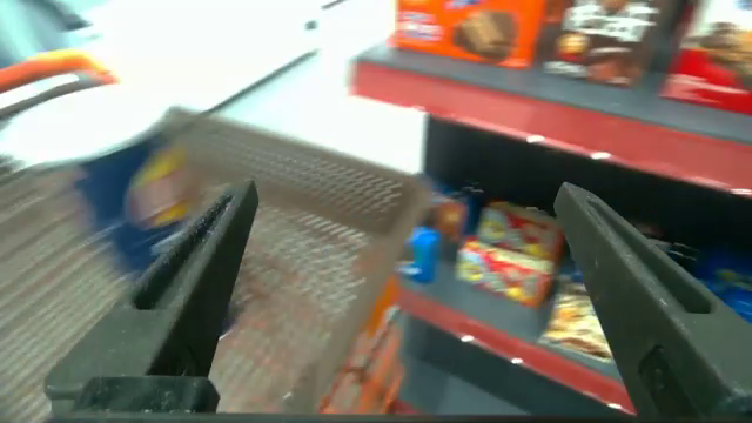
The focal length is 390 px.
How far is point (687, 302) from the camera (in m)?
0.083
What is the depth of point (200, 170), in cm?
46.9
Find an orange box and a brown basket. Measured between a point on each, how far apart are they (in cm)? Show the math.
Orange box: pixel (471, 29), depth ≈ 42.3 cm
Brown basket: pixel (341, 209), depth ≈ 41.6 cm
Gap in the image plane ≈ 24.1 cm
Depth gap = 42.3 - 41.6 = 0.7 cm
Distance = sqrt(gap in the image plane^2 + depth gap^2) = sqrt(24.1^2 + 0.7^2) = 24.1 cm
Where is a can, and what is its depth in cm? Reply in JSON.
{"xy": [89, 134], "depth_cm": 20.5}
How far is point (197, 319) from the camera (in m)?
0.088
